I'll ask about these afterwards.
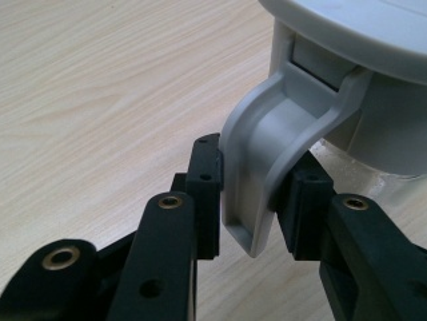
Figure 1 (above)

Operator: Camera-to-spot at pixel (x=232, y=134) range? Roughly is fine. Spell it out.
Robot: ninety-two millimetres
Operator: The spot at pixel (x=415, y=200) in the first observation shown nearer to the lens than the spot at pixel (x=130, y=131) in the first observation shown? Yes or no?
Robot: yes
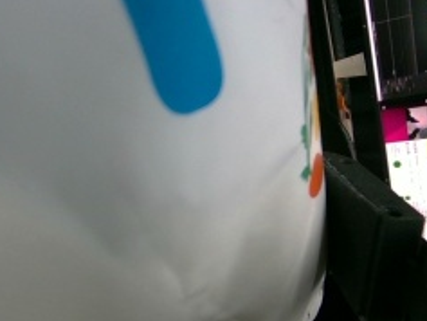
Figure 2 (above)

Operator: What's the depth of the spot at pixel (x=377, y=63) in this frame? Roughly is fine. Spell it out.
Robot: one thousand five hundred thirty-five millimetres
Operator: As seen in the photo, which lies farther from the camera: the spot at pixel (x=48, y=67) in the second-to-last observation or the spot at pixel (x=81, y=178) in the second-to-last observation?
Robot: the spot at pixel (x=48, y=67) in the second-to-last observation
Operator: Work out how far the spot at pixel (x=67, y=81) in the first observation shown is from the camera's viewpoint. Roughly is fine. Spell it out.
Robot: two hundred thirty-seven millimetres
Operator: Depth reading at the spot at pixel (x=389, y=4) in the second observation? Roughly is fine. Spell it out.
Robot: one thousand four hundred thirty-five millimetres
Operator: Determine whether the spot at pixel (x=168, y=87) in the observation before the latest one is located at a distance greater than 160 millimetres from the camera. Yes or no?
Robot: yes
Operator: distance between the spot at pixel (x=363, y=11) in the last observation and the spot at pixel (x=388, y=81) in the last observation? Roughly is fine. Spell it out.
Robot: two hundred eighty-six millimetres
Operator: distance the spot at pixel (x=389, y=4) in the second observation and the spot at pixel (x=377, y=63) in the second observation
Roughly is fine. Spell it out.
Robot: two hundred fourteen millimetres
